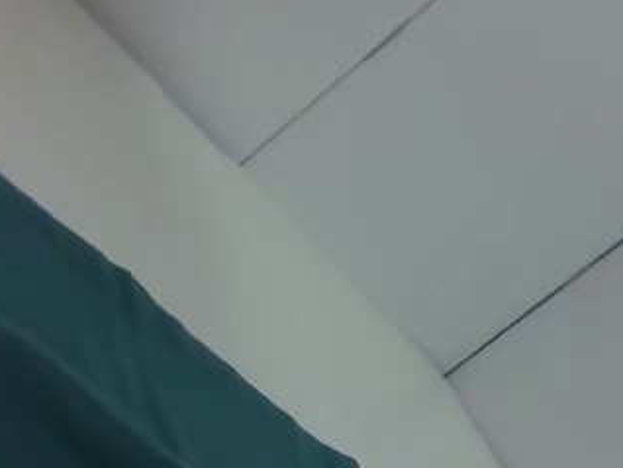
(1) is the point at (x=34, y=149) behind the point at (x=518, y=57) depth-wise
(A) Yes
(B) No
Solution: (B) No
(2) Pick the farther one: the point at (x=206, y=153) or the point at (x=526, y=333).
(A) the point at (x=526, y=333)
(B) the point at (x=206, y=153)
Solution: (A) the point at (x=526, y=333)
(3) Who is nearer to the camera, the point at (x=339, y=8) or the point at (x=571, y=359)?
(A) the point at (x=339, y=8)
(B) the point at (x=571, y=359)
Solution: (A) the point at (x=339, y=8)
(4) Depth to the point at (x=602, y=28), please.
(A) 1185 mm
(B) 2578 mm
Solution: (A) 1185 mm
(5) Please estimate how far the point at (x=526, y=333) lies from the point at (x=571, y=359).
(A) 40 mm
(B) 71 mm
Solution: (B) 71 mm
